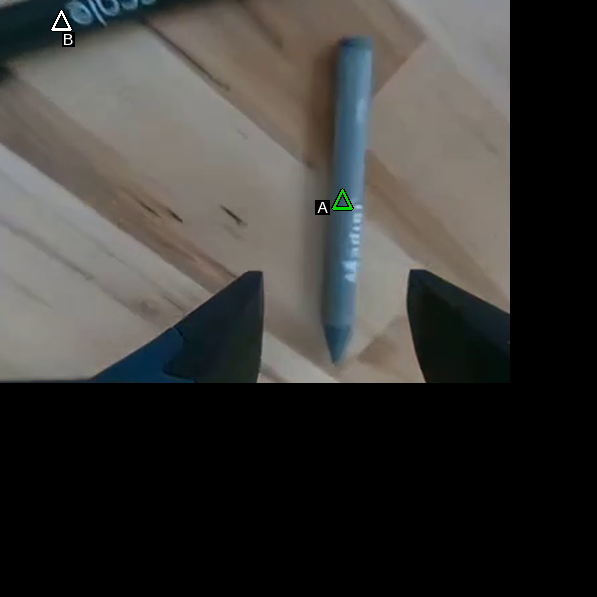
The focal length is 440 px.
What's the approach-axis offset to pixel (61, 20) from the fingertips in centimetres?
0.6 centimetres.
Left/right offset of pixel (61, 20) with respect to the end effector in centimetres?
Left: 6.2 centimetres.
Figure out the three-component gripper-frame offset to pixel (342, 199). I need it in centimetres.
Right: 0.1 centimetres, up: 1.9 centimetres and forward: 1.2 centimetres.
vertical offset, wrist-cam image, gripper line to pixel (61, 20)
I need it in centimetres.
Up: 6.2 centimetres.
